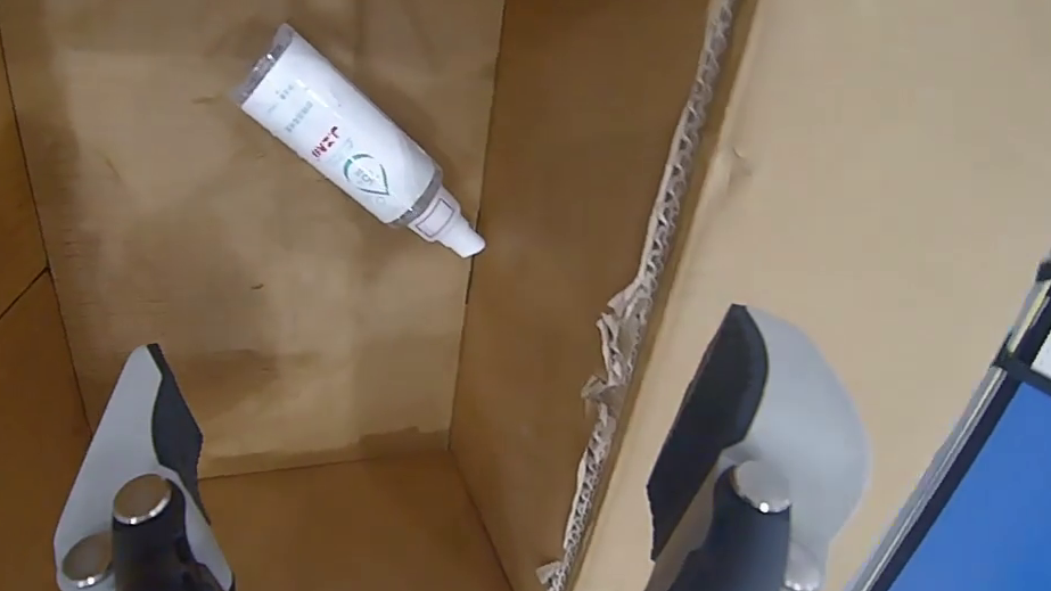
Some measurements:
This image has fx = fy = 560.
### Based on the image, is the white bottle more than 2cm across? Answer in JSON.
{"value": true}

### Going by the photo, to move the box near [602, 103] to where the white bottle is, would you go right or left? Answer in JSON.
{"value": "left"}

